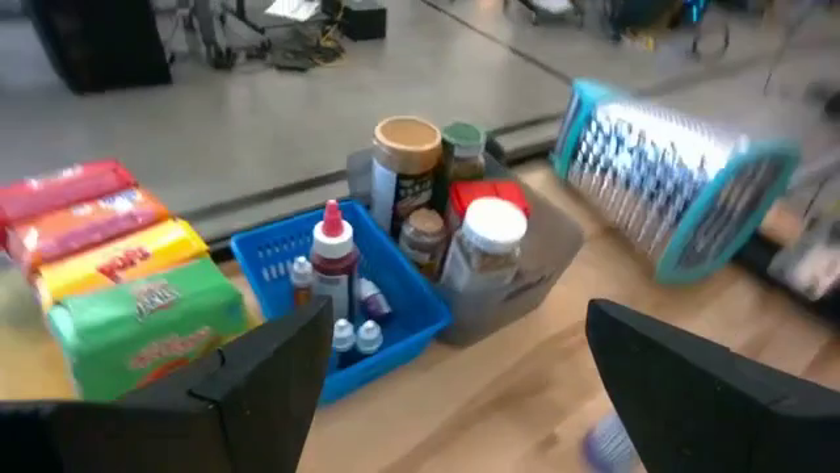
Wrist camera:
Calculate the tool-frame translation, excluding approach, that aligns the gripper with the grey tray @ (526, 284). 7.0 centimetres right, then 9.1 centimetres down
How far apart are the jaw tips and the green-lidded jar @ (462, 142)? about 29.2 centimetres
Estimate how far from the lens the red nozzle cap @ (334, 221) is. about 28.6 centimetres
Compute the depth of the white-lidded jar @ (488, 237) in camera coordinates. about 29.3 centimetres
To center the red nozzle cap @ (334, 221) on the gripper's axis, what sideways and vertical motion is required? 7.1 centimetres left, then 3.0 centimetres down
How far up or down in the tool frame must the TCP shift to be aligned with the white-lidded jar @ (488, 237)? 4.3 centimetres down
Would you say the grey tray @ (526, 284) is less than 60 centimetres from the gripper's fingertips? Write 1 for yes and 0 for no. 1
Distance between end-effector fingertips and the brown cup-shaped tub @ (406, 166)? about 26.6 centimetres
